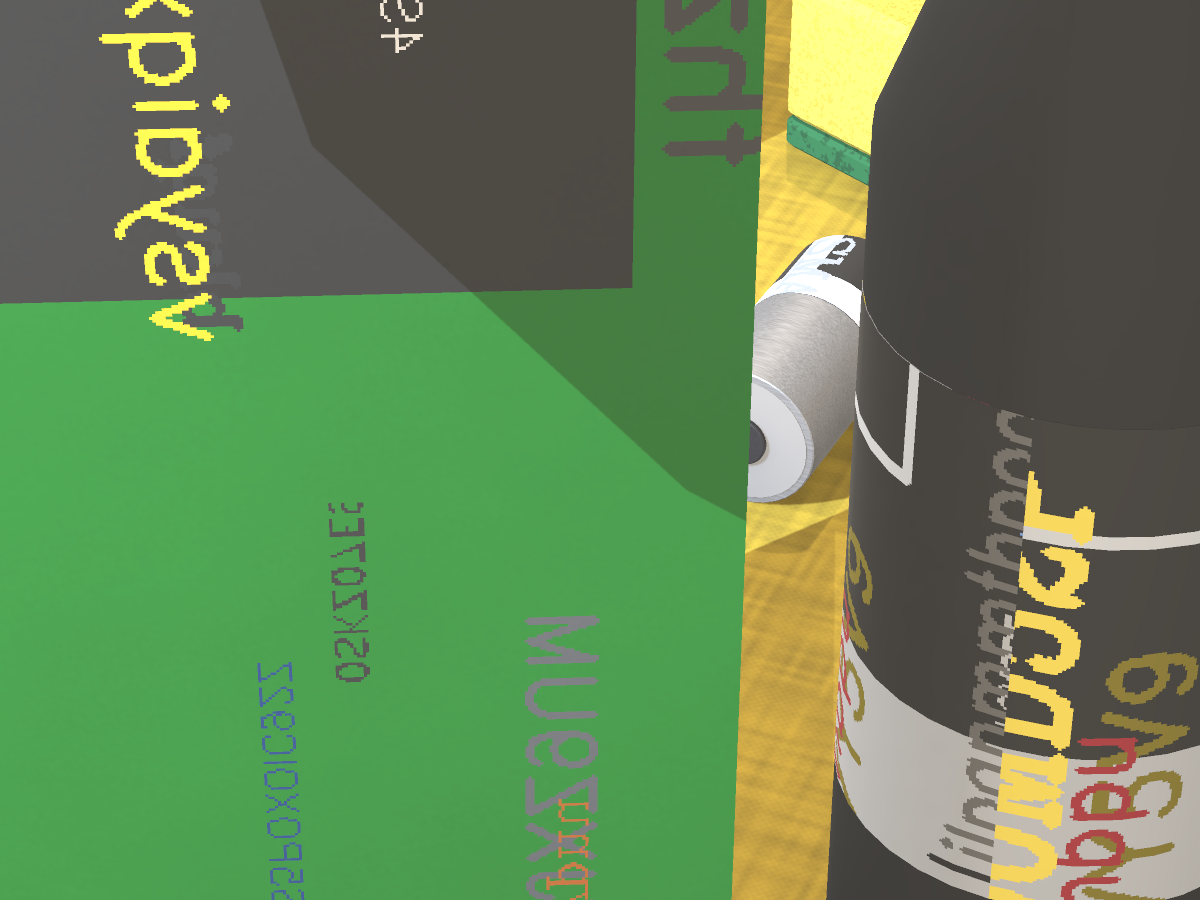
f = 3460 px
Q1. In this image, which is closer: the surface at (1098, 526) or the surface at (478, 368)? Return JSON.
A1. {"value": "surface at (478, 368)"}

Q2. Let me know whether the surface at (323, 324) is farther from the camera than 10 inches. Return JSON.
A2. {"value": true}

Q3. From where the camera sits, does the surface at (295, 707) lie nearer than the surface at (829, 635)? Return JSON.
A3. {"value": true}

Q4. Please tell me the depth of the surface at (472, 207) as seen from the camera. I need it in inches. Return JSON.
A4. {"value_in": 13.1}

Q5. How far is the surface at (323, 324) to the surface at (213, 284)? I need it in inches. Return JSON.
A5. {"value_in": 0.5}

Q6. Tell me the distance from the viewpoint to the surface at (213, 284). I need it in inches. Return JSON.
A6. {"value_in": 13.2}

